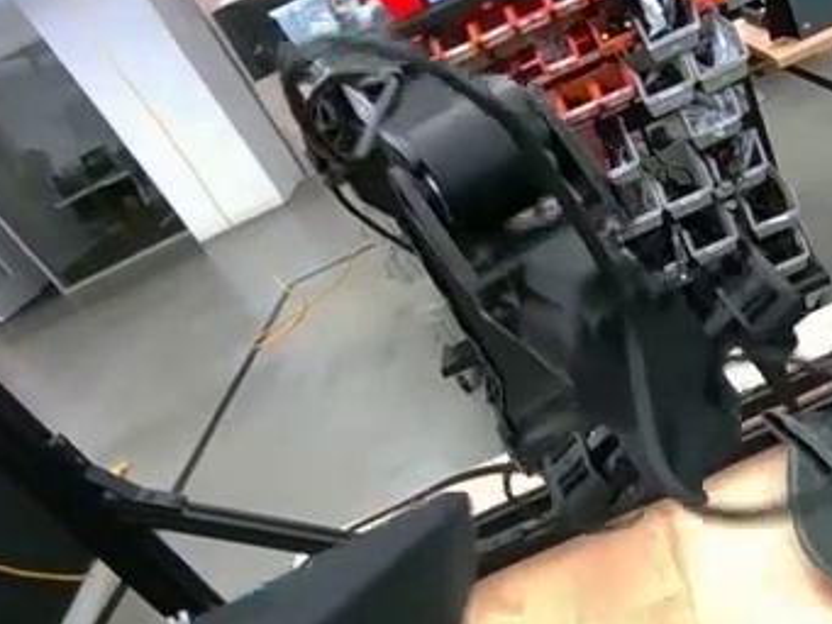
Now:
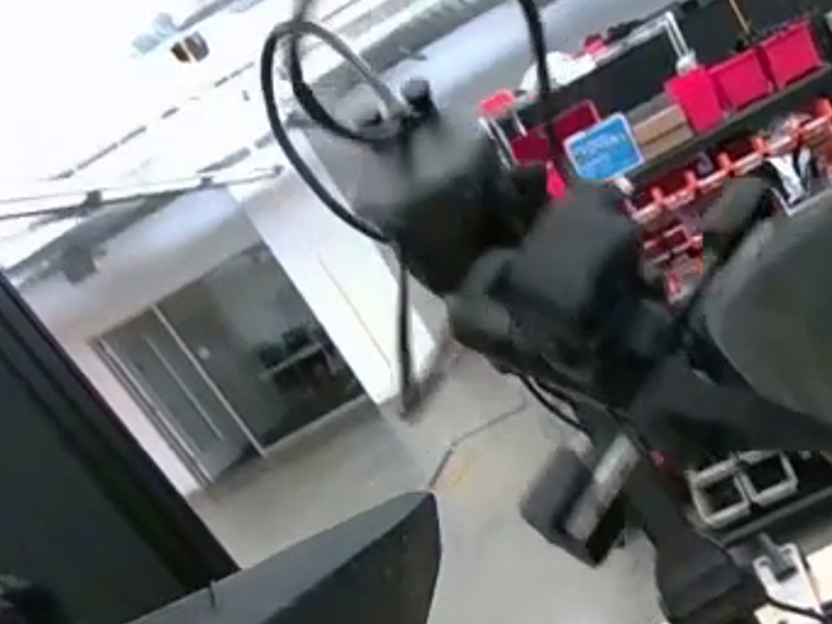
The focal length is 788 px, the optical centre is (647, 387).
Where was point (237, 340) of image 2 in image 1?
[19, 159]
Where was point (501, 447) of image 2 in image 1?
[343, 288]
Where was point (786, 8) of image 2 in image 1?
out of view
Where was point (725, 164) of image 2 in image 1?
out of view
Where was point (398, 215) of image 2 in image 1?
moved
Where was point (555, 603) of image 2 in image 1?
[401, 448]
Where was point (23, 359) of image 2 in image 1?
out of view
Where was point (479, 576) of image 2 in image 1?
[321, 423]
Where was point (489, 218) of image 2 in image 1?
moved
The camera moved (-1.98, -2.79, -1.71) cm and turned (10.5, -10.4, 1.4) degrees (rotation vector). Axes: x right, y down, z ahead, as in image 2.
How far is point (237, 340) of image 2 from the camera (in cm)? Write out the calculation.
Same point in image 1: (19, 159)
Lens distortion: too large to triangulate
Estimated depth ≈ 564.1 cm
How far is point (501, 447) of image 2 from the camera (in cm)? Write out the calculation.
Same point in image 1: (343, 288)
Lens distortion: small
Without the rotation = (343, 288) rotated by (-10.5, 10.4, -1.4) degrees = (499, 440)
Shift in y = 440 - 447 = -7 px, too small to triangulate
Estimated depth ≈ 476.9 cm
